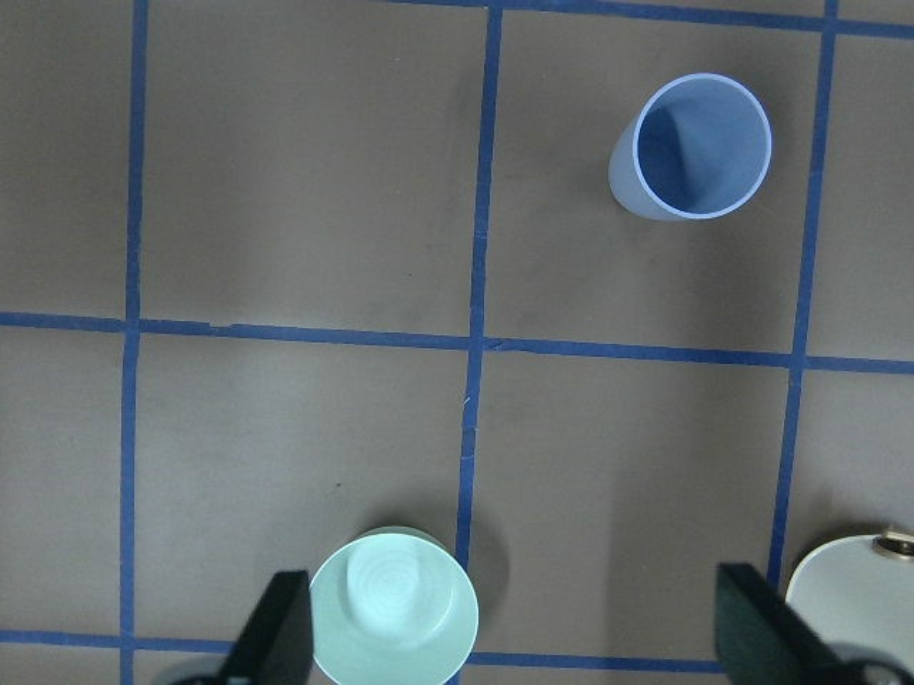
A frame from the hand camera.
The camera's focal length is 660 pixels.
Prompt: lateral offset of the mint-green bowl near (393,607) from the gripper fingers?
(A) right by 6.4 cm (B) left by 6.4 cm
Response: B

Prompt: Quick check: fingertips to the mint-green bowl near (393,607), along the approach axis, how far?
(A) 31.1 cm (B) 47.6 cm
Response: A

